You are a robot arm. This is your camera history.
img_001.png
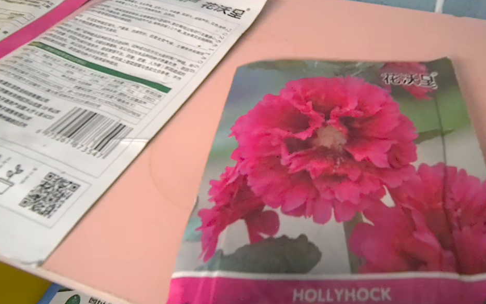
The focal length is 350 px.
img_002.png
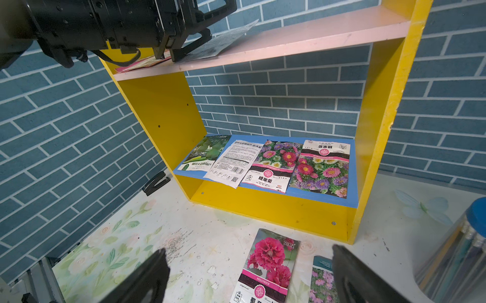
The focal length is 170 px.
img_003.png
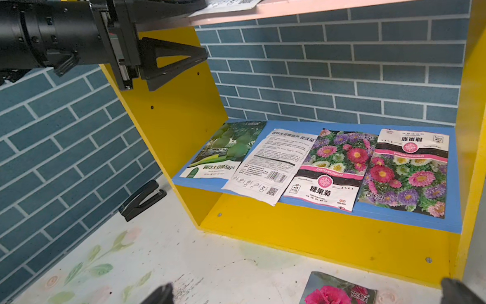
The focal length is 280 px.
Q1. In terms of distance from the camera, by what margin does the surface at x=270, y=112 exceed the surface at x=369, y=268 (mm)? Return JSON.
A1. {"estimate_mm": 410}

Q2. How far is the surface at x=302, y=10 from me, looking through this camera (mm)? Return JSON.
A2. {"estimate_mm": 248}

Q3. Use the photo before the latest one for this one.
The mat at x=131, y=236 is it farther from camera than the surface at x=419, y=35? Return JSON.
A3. {"estimate": true}

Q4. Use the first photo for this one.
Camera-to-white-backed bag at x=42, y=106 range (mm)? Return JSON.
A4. {"estimate_mm": 196}

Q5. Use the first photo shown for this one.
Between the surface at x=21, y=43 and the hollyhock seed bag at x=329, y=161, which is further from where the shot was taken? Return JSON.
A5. {"estimate": "surface at x=21, y=43"}

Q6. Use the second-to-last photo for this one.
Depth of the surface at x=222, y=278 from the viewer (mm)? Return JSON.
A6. {"estimate_mm": 411}

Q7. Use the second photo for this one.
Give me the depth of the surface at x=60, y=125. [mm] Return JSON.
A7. {"estimate_mm": 549}

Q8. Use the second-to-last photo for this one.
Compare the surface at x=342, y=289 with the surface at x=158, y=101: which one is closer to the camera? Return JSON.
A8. {"estimate": "surface at x=342, y=289"}

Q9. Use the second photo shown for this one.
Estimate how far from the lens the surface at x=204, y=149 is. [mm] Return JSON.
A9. {"estimate_mm": 570}

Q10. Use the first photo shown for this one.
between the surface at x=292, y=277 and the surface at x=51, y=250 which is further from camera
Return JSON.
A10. {"estimate": "surface at x=51, y=250"}

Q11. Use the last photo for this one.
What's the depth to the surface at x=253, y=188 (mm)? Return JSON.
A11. {"estimate_mm": 473}

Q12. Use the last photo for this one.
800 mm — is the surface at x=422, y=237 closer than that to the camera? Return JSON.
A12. {"estimate": true}

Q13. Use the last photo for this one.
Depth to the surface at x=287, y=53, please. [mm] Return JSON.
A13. {"estimate_mm": 678}

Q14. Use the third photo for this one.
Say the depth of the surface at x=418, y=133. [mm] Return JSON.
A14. {"estimate_mm": 437}

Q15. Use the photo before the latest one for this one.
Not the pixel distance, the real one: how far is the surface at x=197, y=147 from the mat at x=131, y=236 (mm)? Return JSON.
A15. {"estimate_mm": 346}

